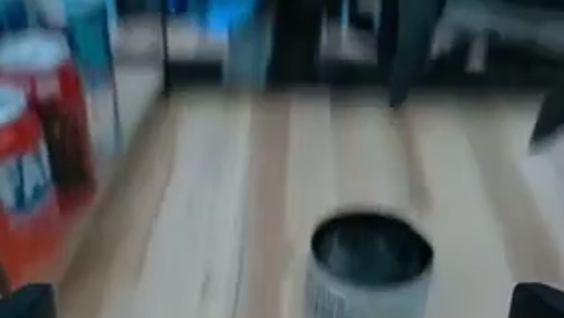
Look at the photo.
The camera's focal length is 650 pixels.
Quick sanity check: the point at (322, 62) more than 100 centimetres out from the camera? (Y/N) N
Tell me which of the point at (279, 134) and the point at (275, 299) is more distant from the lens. the point at (279, 134)
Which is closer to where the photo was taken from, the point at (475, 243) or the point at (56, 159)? the point at (56, 159)
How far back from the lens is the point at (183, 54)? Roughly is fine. 85 centimetres
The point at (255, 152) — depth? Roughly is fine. 69 centimetres
